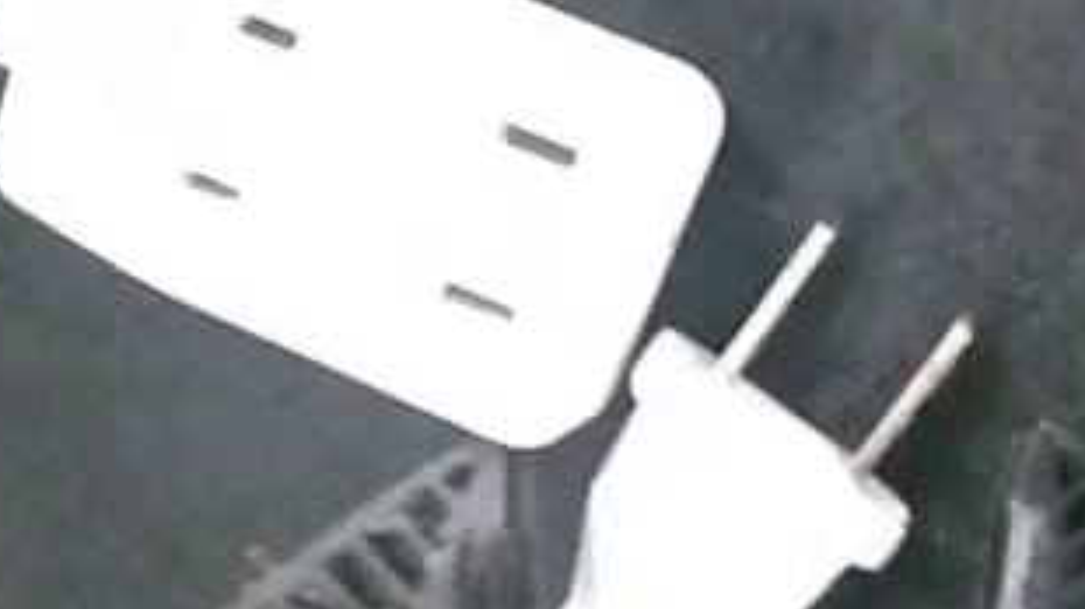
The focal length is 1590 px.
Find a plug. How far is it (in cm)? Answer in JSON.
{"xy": [726, 516], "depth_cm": 12.0}
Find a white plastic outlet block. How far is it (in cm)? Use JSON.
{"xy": [421, 180], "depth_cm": 12.1}
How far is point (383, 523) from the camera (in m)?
0.11
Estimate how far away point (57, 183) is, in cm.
12.7
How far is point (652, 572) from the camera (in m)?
0.12
